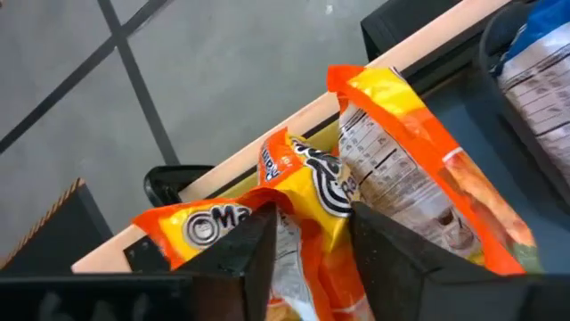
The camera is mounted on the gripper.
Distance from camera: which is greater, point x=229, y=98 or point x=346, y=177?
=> Point x=229, y=98.
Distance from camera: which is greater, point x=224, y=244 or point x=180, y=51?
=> Point x=180, y=51.
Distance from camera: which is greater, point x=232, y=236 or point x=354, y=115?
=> Point x=354, y=115.
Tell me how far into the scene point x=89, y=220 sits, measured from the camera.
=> 143.7 cm.
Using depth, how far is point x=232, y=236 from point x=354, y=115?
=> 7.3 cm.
